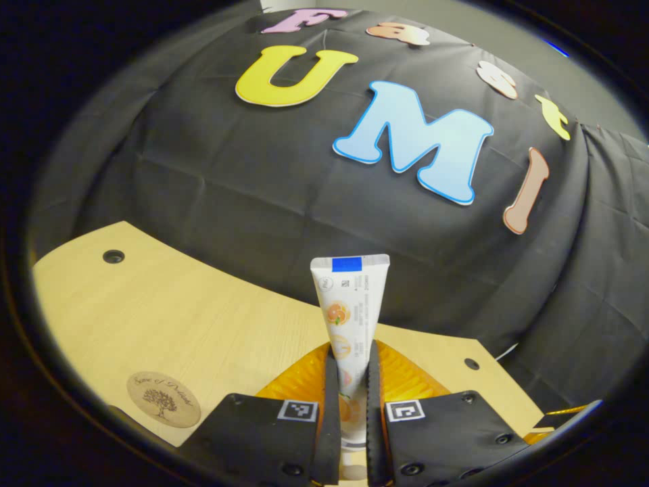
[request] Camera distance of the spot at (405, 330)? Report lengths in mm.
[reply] Its depth is about 554 millimeters.
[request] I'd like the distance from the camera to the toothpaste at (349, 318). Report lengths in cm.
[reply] Looks like 10 centimeters.
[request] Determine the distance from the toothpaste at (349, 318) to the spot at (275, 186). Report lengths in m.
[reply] approx 0.54 meters
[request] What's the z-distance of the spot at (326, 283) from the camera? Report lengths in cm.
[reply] Roughly 9 centimeters.
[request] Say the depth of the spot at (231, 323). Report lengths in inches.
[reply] 14 inches or so.
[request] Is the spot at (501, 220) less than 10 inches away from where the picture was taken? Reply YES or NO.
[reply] NO.
